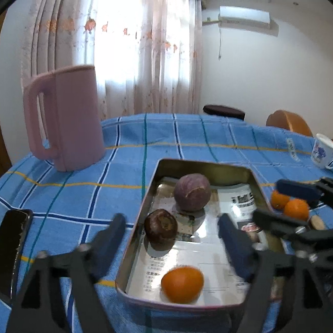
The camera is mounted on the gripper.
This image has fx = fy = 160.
Prompt: Estimate the depth separation of the surface at column 166, row 233 relative to the orange at column 182, row 283.
Response: ~5.5 cm.

Prompt: Looking at this photo, what's the depth of the dark brown fruit at column 160, row 229?
Response: ~15.1 cm.

Prompt: Which is the far one, the pink jug at column 66, row 116 or the purple round fruit at column 192, row 191?
Response: The pink jug.

Prompt: quick check: the surface at column 173, row 148 or the surface at column 239, row 289 closer to cam?
Response: The surface at column 239, row 289.

Prompt: What's the distance between the pink jug at column 66, row 116 and the dark brown fruit at column 160, row 229?
Response: ~26.2 cm.

Prompt: Is the surface at column 96, row 62 more in the foreground than the surface at column 126, row 208? True or false?
Response: False.

Prompt: Which object, the surface at column 207, row 250 or the surface at column 284, row 145, has more distance to the camera?
Response: The surface at column 284, row 145.

